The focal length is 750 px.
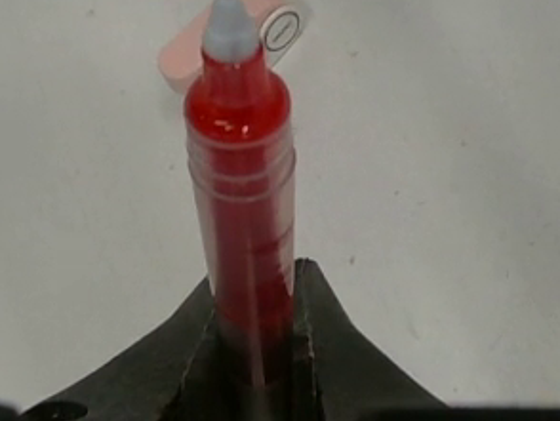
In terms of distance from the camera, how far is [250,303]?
0.303ft

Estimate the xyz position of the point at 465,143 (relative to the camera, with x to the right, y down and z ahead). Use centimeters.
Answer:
(7.8, -2.8, 31.1)

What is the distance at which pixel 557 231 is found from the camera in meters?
0.29

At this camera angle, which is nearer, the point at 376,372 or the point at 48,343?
the point at 376,372

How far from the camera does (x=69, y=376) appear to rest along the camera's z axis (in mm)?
360

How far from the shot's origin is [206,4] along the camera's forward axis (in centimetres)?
37.8

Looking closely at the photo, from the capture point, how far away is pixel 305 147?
1.113ft

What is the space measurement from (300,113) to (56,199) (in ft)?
0.45

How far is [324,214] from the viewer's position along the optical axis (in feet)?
1.08

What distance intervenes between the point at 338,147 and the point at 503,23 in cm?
8.9

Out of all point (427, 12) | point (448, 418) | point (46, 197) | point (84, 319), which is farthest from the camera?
point (46, 197)

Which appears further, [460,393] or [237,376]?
[460,393]

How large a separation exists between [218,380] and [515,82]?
0.806 ft

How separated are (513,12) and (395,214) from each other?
10.1 centimetres

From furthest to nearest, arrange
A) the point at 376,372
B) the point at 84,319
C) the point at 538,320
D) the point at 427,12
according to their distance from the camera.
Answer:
the point at 84,319
the point at 427,12
the point at 538,320
the point at 376,372

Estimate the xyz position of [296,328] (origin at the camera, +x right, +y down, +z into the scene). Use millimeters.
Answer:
(2, 16, 105)

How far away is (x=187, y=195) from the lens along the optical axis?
0.36m

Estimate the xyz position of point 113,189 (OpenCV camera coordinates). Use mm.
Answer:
(-83, -11, 374)

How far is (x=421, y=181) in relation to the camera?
31.5 centimetres

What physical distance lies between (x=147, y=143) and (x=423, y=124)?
138 millimetres

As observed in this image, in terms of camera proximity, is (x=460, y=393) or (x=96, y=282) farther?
(x=96, y=282)

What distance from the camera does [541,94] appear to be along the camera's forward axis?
0.30m

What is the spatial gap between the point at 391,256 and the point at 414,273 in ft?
0.04
